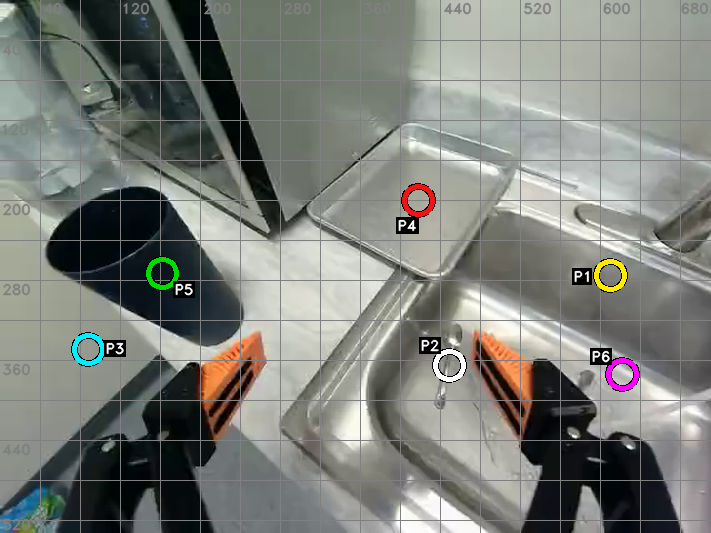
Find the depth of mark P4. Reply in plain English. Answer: Mark P4 has a depth from the camera of 0.451 metres.
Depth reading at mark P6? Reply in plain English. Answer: The range from the camera to mark P6 is 0.473 metres.
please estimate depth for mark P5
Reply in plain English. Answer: Mark P5 has a depth from the camera of 0.207 metres.
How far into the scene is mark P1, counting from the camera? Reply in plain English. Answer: Relative to the camera, mark P1 sits at a depth of 0.415 metres.
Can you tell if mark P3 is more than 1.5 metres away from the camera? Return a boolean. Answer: False
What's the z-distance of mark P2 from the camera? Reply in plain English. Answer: From where the picture was taken, mark P2 is about 0.508 metres away.
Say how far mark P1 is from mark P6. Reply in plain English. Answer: The 3D distance between mark P1 and mark P6 comes to 0.204 metres.
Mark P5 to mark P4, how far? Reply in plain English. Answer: Measured point to point, mark P5 and mark P4 are 0.371 metres apart.
